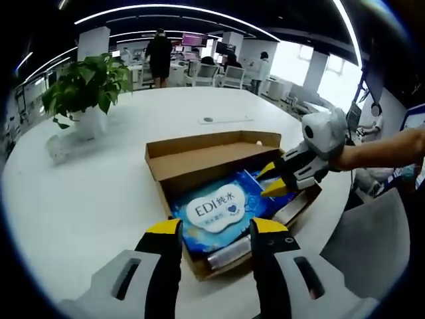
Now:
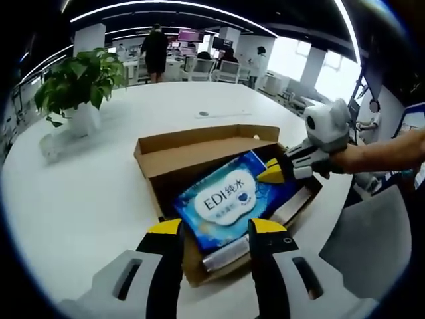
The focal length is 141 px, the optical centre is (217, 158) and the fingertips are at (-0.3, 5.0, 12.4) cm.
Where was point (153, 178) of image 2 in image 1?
[163, 181]
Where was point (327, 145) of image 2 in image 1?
[325, 154]
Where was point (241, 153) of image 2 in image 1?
[245, 159]
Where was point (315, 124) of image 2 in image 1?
[313, 133]
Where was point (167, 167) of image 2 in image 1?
[175, 170]
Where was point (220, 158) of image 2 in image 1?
[225, 163]
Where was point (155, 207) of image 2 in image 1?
[166, 208]
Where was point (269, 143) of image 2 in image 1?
[272, 149]
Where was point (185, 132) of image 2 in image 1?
[191, 138]
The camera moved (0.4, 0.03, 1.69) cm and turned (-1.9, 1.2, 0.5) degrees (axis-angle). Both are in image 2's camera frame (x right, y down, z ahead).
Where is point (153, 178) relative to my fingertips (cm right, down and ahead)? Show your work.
Same point in image 1: (163, 181)
Lens distortion: small
With the camera's turn undone = (163, 181) rotated by (1.9, -1.2, -0.5) degrees = (160, 177)
Parallax in x = 160 - 153 = 7 px, too small to triangulate
Depth by eye ≈ 18.2 cm
Right of the camera ≈ -9.0 cm
Down from the camera ≈ 2.8 cm
From the fingertips = (right, down, depth) - fingertips = (-9.0, 2.8, 18.2) - (-0.3, 5.0, 12.4) = (-8.7, -2.2, 5.8) cm
Between the fingers? no
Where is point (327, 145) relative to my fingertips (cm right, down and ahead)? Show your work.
Same point in image 1: (325, 154)
Lens distortion: too large to triangulate
Depth by eye ≈ 16.4 cm
Right of the camera ≈ 16.5 cm
Down from the camera ≈ -2.0 cm
From the fingertips = (right, down, depth) - fingertips = (16.5, -2.0, 16.4) - (-0.3, 5.0, 12.4) = (16.8, -7.0, 4.0) cm
Between the fingers? no
